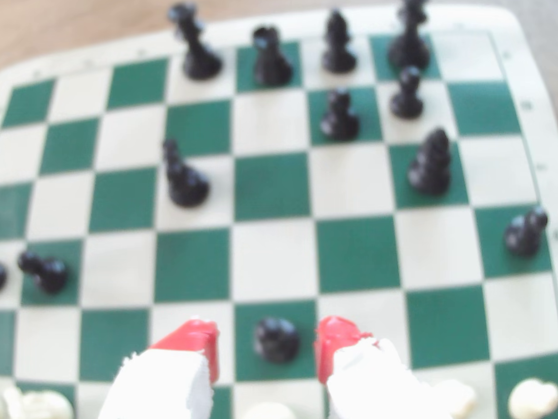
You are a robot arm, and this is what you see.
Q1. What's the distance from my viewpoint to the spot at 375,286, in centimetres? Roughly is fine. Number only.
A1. 24

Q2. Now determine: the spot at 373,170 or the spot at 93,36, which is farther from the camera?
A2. spot at 93,36

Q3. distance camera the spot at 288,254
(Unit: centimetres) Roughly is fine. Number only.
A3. 25

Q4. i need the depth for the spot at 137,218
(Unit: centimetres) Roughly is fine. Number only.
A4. 27

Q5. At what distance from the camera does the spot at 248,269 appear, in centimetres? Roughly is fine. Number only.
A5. 25

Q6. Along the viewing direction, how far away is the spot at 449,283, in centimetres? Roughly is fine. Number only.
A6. 24

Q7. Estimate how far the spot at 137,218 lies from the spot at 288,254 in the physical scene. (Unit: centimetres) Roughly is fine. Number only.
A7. 8

